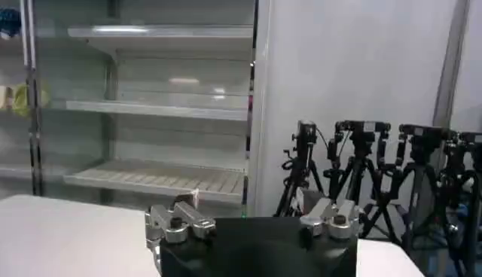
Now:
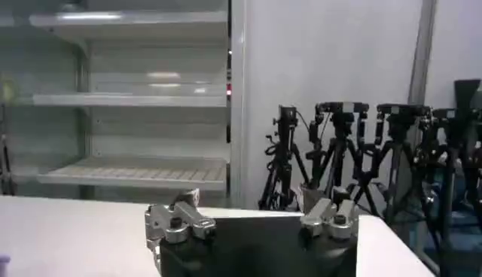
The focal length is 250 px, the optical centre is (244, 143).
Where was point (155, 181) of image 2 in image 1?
[173, 189]
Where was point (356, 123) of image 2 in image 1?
[377, 142]
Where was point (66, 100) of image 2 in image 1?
[95, 107]
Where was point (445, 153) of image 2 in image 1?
[471, 178]
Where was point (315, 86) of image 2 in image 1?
[335, 103]
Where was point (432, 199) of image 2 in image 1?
[456, 227]
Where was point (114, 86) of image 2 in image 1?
[139, 95]
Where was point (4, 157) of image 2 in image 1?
[36, 155]
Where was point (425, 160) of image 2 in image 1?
[449, 185]
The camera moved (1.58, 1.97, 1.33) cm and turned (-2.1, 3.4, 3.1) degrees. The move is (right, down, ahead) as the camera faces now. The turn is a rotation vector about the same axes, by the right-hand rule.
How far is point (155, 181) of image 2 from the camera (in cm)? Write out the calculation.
Same point in image 1: (173, 189)
Lens distortion: small
With the camera's turn undone = (173, 189) rotated by (2.1, -3.4, -3.1) degrees = (160, 185)
Shift in x = 160 - 155 = 5 px, too small to triangulate
Estimated depth ≈ 111.7 cm
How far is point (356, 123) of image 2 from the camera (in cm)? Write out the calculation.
Same point in image 1: (377, 142)
Lens distortion: small
With the camera's turn undone = (377, 142) rotated by (2.1, -3.4, -3.1) degrees = (358, 126)
Shift in y = 126 - 123 = 3 px, too small to triangulate
Estimated depth ≈ 129.2 cm
